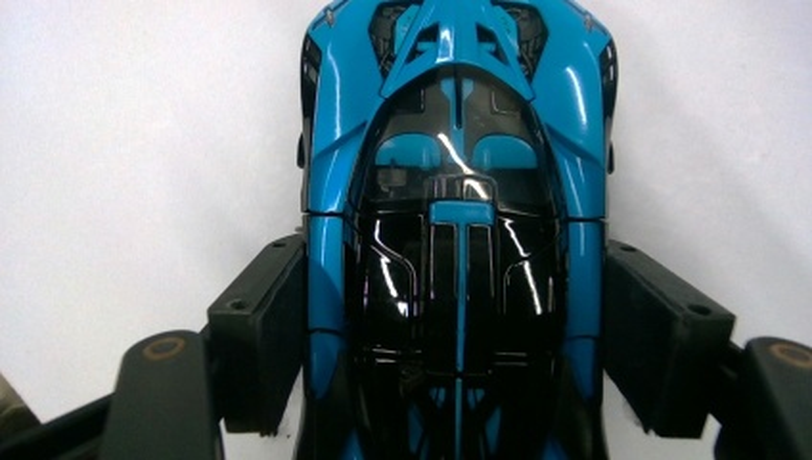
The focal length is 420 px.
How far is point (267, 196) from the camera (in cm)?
14.2
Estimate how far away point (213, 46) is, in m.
0.138
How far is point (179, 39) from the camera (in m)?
0.137
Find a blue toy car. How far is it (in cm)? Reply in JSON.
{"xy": [458, 91], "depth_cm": 8.1}
